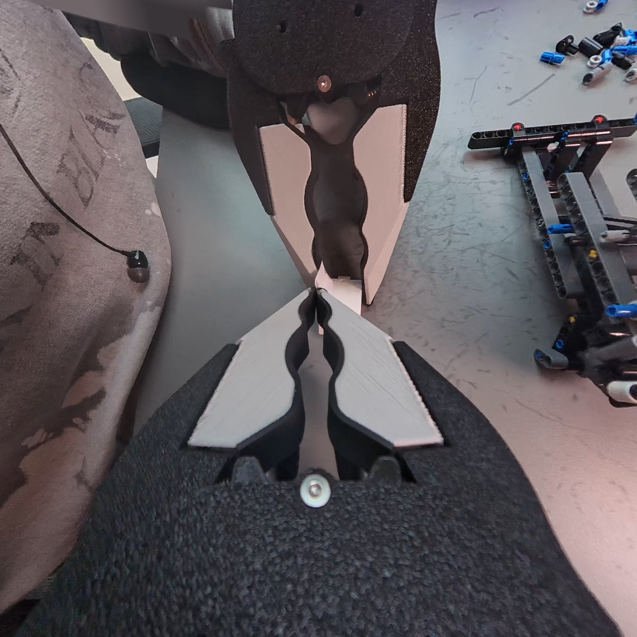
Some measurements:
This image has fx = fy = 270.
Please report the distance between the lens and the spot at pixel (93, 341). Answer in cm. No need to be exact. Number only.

17

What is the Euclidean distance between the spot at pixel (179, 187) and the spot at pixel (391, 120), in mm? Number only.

189

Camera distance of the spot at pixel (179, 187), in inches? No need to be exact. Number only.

9

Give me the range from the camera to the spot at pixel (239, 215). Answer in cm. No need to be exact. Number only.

21

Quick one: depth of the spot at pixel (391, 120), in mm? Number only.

121

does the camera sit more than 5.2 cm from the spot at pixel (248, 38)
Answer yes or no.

yes

